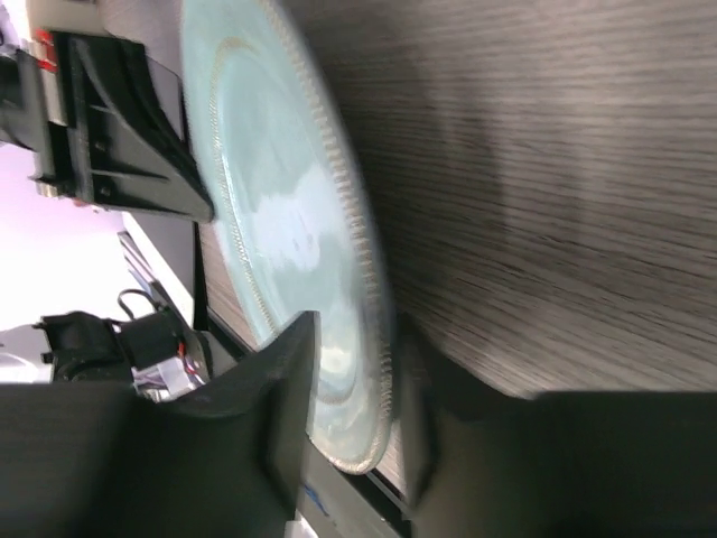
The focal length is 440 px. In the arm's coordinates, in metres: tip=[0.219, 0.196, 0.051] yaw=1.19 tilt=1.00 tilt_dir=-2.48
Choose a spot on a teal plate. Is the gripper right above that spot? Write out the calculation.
Teal plate: at (275, 159)
Where the gripper would land: (429, 291)
Offset right in the image ~ -0.091 m
Offset up in the image ~ 0.037 m
Image right, in the arm's axes = (cos(yaw), sin(yaw)) = (cos(1.19), sin(1.19)) = (0.372, 0.928)
Image up, in the arm's axes = (-sin(yaw), cos(yaw)) = (-0.928, 0.372)
Move = offset right * image right + offset up * image up = -0.091 * (0.372, 0.928) + 0.037 * (-0.928, 0.372) = (-0.068, -0.071) m
Goal = tip + move = (0.219, 0.196) + (-0.068, -0.071) = (0.151, 0.125) m
Distance to move = sqrt((-0.068)**2 + (-0.071)**2) = 0.098 m
Lined up (within 0.02 m)? 0.098 >= 0.02, so no
